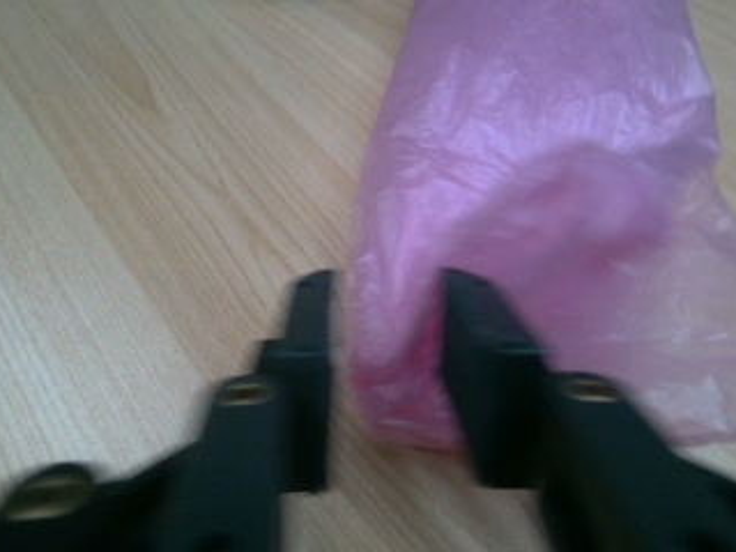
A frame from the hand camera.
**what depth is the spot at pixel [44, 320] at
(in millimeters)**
138 millimeters

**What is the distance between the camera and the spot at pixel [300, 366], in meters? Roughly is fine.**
0.07 meters

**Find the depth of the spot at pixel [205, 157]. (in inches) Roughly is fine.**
7 inches

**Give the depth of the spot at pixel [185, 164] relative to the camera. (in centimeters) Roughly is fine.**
17 centimeters

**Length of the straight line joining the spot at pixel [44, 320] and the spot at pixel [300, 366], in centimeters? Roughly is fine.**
11 centimeters

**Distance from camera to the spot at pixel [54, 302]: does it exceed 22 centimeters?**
no

